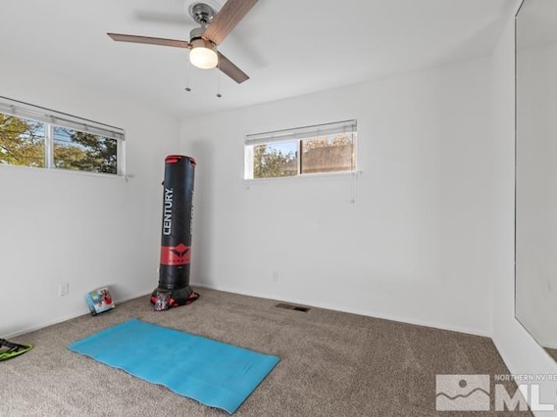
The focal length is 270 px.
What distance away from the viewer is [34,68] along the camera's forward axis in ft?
8.42

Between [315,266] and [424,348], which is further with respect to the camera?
[315,266]

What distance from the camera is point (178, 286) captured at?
322 centimetres

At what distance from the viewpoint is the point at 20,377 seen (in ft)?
5.94

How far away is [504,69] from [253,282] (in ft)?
10.8

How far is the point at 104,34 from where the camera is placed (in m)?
2.16

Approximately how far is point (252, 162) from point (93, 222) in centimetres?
205

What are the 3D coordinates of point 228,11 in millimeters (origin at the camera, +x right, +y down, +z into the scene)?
(-267, -1058, 1447)

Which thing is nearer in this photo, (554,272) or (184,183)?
(554,272)

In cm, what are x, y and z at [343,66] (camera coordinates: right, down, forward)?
(63, -139, 265)

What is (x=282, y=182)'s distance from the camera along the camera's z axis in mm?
3454

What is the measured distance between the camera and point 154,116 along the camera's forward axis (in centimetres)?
374

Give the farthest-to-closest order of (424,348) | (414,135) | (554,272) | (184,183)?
(184,183) → (414,135) → (424,348) → (554,272)

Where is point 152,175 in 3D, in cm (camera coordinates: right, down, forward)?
(-174, -45, 372)

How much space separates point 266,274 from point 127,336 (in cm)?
166

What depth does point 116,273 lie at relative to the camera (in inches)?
129

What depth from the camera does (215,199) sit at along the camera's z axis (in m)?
3.90

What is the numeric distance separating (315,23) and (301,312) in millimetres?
2743

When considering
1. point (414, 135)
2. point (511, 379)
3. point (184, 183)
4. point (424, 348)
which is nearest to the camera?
point (511, 379)

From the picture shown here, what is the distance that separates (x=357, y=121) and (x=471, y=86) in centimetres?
105

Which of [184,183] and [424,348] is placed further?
[184,183]

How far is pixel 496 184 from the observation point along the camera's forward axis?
7.77 feet

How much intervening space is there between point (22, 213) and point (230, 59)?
2.41 metres
